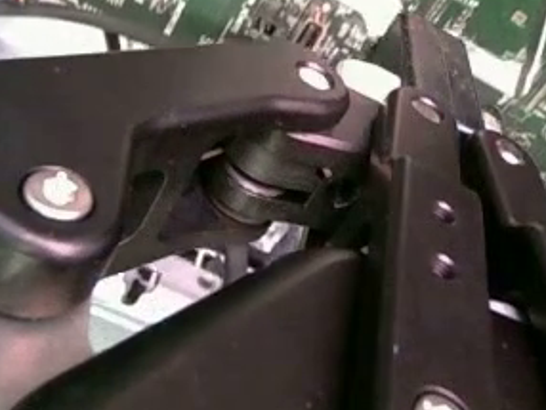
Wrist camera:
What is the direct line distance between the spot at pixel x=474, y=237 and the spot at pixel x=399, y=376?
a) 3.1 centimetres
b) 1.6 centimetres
a)
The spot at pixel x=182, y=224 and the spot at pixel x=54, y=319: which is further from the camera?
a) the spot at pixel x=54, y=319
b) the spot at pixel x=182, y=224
b)
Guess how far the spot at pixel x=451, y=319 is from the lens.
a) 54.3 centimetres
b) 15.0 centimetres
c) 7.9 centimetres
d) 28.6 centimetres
c)
